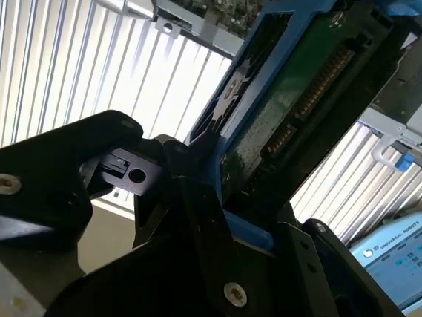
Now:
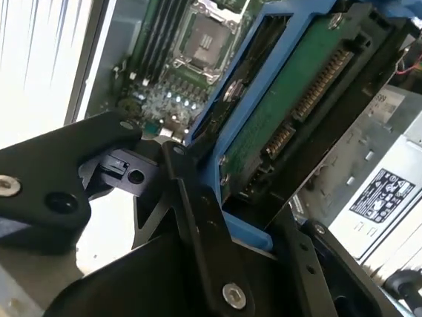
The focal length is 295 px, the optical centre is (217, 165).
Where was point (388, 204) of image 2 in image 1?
out of view
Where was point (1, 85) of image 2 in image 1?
out of view
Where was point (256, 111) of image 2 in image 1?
moved
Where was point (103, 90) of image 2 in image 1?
out of view
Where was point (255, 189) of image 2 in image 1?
moved
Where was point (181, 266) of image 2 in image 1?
on the gripper
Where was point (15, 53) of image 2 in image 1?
out of view
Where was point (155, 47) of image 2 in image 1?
out of view
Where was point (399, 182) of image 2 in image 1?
out of view
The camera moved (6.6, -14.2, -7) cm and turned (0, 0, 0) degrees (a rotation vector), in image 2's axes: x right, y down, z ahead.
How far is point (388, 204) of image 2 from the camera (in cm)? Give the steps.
Match in image 1: out of view, so can't triangulate
Estimated depth ≈ 36.0 cm
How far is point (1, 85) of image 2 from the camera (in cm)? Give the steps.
Match in image 1: out of view, so can't triangulate
Estimated depth ≈ 49.4 cm
